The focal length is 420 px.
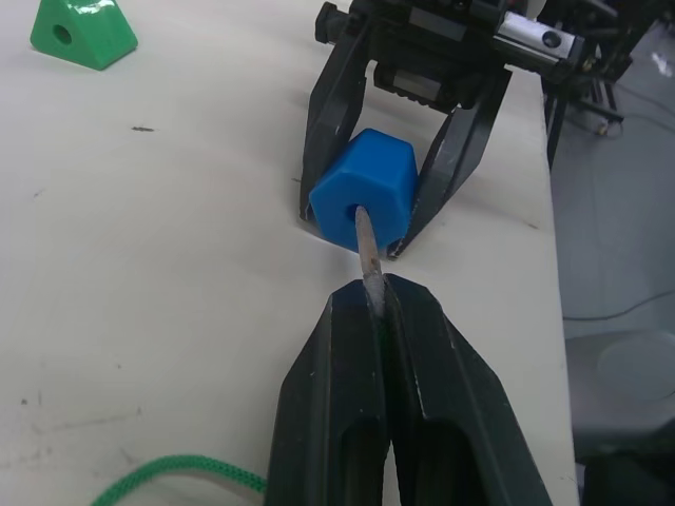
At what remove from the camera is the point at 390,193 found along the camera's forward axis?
12.5cm

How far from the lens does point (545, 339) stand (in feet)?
0.442

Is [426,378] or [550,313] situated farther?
[550,313]

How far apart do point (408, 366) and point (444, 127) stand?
10.2 cm

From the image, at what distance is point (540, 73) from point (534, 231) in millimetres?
65

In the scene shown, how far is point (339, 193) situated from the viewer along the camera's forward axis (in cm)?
13.0

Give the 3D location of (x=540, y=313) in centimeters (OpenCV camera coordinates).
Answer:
(6.9, 2.1, 14.1)

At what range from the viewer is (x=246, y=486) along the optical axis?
87 millimetres

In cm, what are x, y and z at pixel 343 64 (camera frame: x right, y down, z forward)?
(0.1, -6.2, 13.6)

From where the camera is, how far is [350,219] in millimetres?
134

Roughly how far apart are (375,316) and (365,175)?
0.059 metres

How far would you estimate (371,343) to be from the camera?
67 mm

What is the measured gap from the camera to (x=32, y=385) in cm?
9.6

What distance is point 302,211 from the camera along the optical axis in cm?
14.2

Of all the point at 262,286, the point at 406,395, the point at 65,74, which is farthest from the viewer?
the point at 65,74

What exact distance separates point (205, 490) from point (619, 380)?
308 millimetres

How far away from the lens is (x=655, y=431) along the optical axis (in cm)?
27.5

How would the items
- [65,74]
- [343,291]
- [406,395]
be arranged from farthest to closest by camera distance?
[65,74], [343,291], [406,395]

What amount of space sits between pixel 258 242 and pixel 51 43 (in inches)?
5.37

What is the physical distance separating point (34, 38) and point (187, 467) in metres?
0.193

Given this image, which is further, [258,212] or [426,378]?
[258,212]

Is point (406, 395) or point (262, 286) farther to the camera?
point (262, 286)

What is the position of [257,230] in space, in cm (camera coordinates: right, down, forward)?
(-2.7, -0.7, 14.0)
